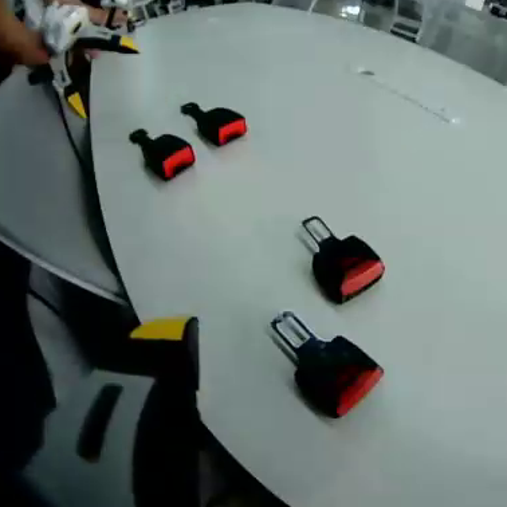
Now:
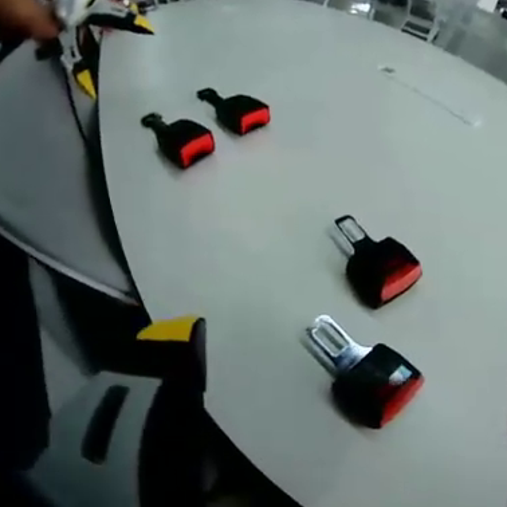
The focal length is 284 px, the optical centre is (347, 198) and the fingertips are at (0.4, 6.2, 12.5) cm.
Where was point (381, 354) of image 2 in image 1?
[340, 346]
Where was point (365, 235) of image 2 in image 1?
[330, 234]
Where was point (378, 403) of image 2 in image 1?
[337, 393]
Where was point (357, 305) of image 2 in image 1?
[322, 300]
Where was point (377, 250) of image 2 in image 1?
[340, 247]
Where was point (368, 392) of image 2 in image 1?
[327, 382]
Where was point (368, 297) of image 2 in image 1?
[332, 292]
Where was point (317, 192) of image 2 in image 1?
[289, 196]
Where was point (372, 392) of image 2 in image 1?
[331, 382]
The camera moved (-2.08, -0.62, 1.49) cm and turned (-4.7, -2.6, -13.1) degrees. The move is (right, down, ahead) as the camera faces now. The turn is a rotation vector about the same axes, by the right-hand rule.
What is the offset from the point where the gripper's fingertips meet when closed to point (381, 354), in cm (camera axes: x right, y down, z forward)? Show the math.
In image 1: (340, 346)
Lens distortion: too large to triangulate
Estimated depth ≈ 16.9 cm
Right of the camera ≈ 2.3 cm
Down from the camera ≈ 10.4 cm
From the fingertips = (right, down, depth) - fingertips = (2.3, 10.4, 16.9) - (0.4, 6.2, 12.5) = (1.9, 4.2, 4.4) cm
Would the fingertips close on that exact spot? no
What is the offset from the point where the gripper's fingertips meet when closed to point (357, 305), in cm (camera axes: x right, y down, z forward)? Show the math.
In image 1: (322, 300)
Lens distortion: too large to triangulate
Estimated depth ≈ 21.8 cm
Right of the camera ≈ 0.8 cm
Down from the camera ≈ 8.6 cm
From the fingertips = (right, down, depth) - fingertips = (0.8, 8.6, 21.8) - (0.4, 6.2, 12.5) = (0.4, 2.4, 9.3) cm
Would the fingertips close on that exact spot? no
